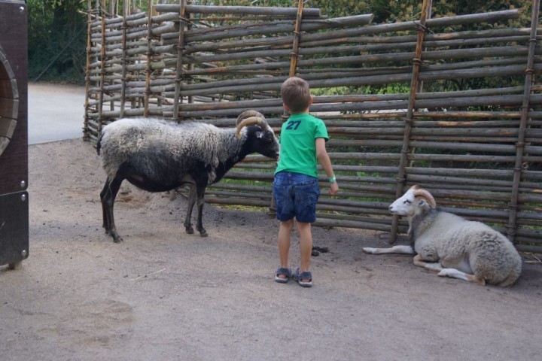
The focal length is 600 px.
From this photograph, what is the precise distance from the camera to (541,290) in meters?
5.20

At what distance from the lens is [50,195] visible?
816 centimetres

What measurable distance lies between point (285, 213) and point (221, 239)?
1.75 meters

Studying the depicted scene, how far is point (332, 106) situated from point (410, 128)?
0.93 m

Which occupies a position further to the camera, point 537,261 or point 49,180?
point 49,180

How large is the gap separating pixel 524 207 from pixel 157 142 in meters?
3.73

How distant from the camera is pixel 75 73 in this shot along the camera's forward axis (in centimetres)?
2309

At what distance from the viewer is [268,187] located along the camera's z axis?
7207 mm

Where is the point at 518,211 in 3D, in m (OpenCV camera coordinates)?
(2.39, 0.30, 5.79)

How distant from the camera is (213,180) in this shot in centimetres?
666

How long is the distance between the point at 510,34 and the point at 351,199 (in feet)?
7.94

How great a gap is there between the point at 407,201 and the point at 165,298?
2704 millimetres

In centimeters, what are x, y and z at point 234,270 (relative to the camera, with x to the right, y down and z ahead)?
(-32, 78, 520)

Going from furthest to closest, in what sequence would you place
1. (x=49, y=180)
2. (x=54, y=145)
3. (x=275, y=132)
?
1. (x=54, y=145)
2. (x=49, y=180)
3. (x=275, y=132)

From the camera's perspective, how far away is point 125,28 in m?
9.36

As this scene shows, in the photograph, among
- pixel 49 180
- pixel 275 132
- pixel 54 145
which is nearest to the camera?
pixel 275 132

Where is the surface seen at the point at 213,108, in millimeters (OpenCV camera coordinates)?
(-716, -893, 7438)

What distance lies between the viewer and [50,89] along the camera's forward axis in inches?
827

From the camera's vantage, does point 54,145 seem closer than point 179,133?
No

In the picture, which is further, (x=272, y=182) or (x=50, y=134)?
(x=50, y=134)

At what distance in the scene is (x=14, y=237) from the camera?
4879 mm

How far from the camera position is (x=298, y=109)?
188 inches

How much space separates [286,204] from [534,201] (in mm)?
2549
